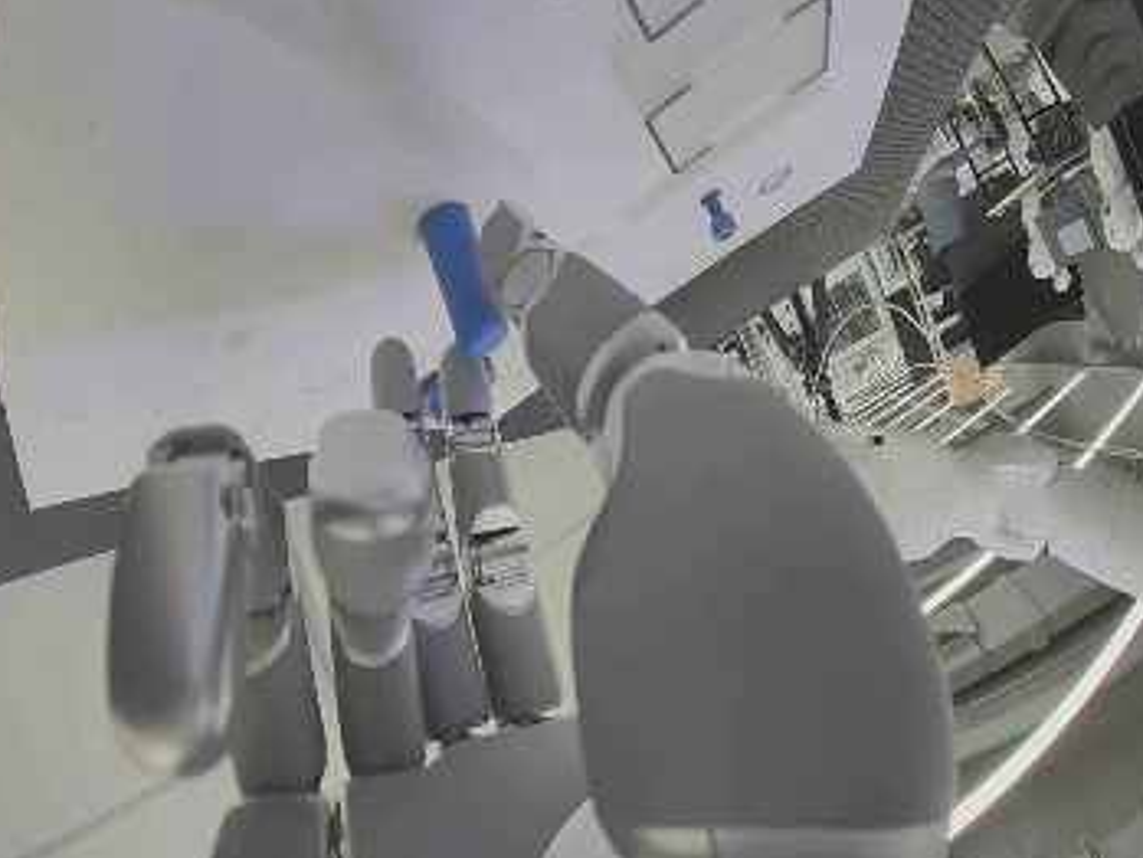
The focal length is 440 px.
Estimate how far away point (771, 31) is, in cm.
10.1
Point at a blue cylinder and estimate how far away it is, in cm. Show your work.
Location: (447, 230)
Opposite edges: (439, 208), (487, 351)
Span in pixels = √((487 − 439)² + (351 − 208)²) = 151 px
True span ≈ 4.3 cm
Depth = focal length × true span ÷ span in pixels = 440 × 4.3 ÷ 151 = 12.5 cm
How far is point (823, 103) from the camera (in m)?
0.17
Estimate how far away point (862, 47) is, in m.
0.14
